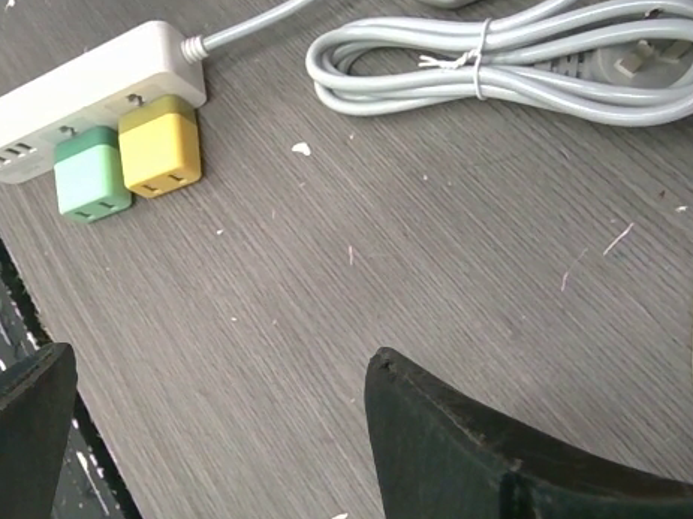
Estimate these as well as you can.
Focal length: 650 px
**Estimate the distance between the camera and the spot at pixel (x=45, y=151). Answer in centimetres. Just the number.**
37.3

**Compared with the spot at pixel (x=15, y=317), is the spot at pixel (x=609, y=450) closer to the camera? Write 1 for yes and 0 for no.**
1

**Give me the depth of the spot at pixel (x=361, y=171). Answer in centimetres. Just the number.**
33.2

**Which is closest to the camera between the spot at pixel (x=581, y=486) and the spot at pixel (x=313, y=428)?**
spot at pixel (x=581, y=486)

